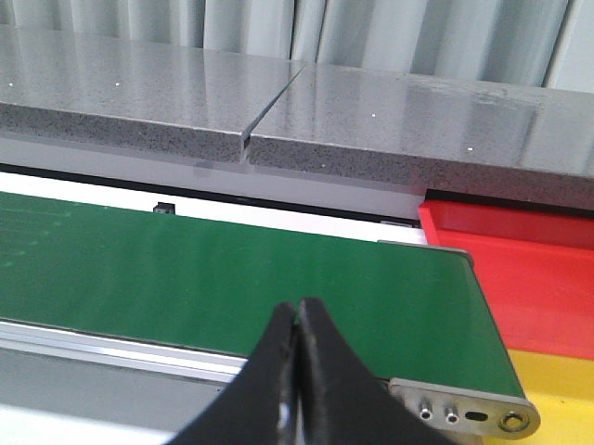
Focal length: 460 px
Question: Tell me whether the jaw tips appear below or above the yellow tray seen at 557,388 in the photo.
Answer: Above

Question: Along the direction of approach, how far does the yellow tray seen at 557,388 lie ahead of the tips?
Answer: 174 millimetres

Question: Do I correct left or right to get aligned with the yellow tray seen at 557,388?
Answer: Right

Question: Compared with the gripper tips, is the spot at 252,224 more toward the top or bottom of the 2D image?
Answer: Top

